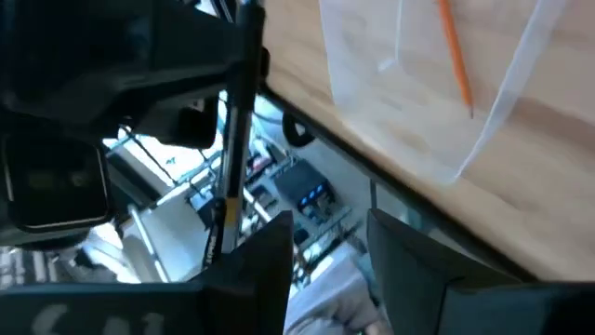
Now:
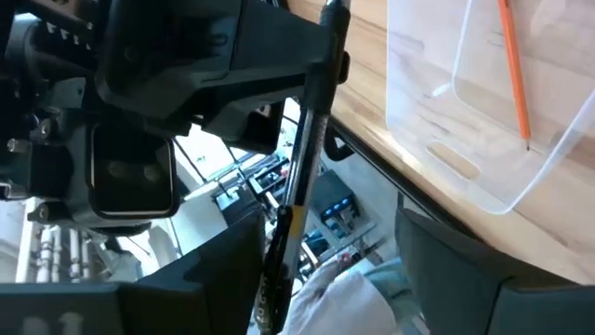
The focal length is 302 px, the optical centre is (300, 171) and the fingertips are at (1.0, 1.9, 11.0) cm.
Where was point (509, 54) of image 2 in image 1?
[444, 21]
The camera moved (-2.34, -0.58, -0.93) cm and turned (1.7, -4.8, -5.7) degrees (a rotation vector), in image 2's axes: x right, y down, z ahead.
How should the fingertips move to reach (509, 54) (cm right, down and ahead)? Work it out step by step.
Match in image 1: (444, 21)
Lens distortion: small, but the shift is too small to rely on once the turn is undone
Depth ≈ 24.2 cm
Right of the camera ≈ 17.0 cm
Down from the camera ≈ -9.5 cm
Offset = (right, down, depth) − fingertips = (17.0, -9.5, 24.2) − (1.0, 1.9, 11.0) = (16.0, -11.4, 13.2) cm
Would closing now pinch that exact spot? no
